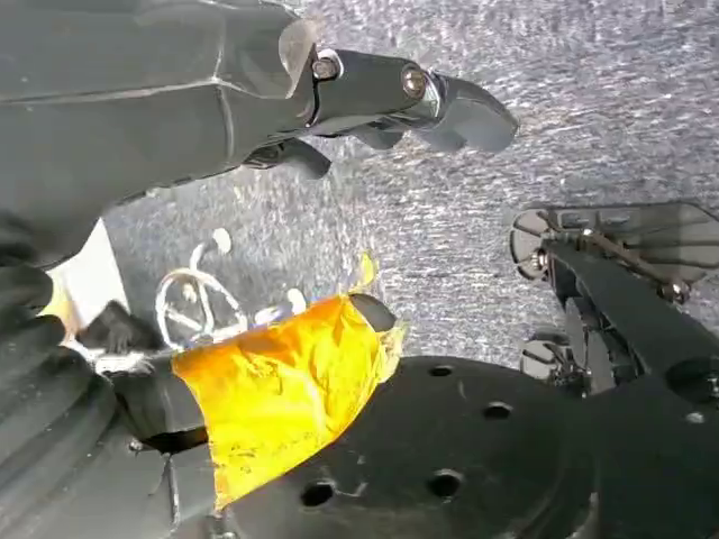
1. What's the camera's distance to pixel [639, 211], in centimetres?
Roughly 55.6 centimetres from the viewpoint.
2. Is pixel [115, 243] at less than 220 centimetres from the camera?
yes
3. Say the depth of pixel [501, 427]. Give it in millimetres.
Estimated at 138 millimetres.
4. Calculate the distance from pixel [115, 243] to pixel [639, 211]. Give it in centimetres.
roughly 118.2 centimetres
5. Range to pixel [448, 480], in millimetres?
124 millimetres or so.
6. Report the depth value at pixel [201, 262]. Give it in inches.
It's roughly 42.7 inches from the lens.
